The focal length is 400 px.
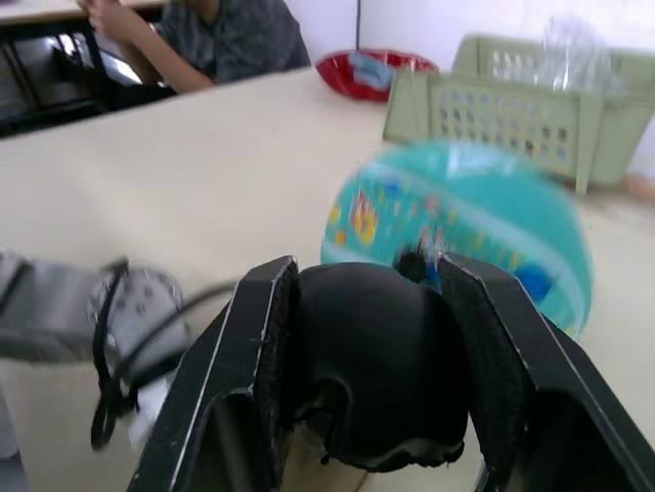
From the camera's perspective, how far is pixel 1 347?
229 mm

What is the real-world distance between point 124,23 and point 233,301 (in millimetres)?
1081

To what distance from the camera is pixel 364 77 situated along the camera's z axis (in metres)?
0.76

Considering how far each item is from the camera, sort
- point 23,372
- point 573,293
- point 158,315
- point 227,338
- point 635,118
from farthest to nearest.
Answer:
point 635,118 → point 23,372 → point 158,315 → point 573,293 → point 227,338

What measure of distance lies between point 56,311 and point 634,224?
0.54m

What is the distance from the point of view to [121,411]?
228 millimetres

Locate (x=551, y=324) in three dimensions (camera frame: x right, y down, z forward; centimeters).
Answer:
(3.5, 1.3, 6.3)

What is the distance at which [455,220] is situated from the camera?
0.22 m

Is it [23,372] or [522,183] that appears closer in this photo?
[522,183]

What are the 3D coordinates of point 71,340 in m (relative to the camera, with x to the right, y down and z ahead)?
(-0.155, 0.060, 0.239)

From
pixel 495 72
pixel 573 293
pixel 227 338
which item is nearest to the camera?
pixel 227 338

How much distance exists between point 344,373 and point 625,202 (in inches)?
20.92

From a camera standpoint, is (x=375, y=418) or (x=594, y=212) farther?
(x=594, y=212)

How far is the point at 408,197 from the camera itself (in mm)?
241

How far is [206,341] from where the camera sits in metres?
0.06

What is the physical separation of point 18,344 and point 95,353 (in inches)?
1.80

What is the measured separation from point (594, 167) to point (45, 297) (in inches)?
21.25

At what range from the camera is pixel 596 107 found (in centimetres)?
42.5

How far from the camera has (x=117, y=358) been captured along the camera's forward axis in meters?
0.23

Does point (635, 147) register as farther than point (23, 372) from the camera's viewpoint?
Yes

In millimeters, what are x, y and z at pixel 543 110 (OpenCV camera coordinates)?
(249, -151, 459)

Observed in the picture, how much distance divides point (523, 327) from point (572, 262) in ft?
0.59

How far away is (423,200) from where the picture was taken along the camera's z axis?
0.23 m
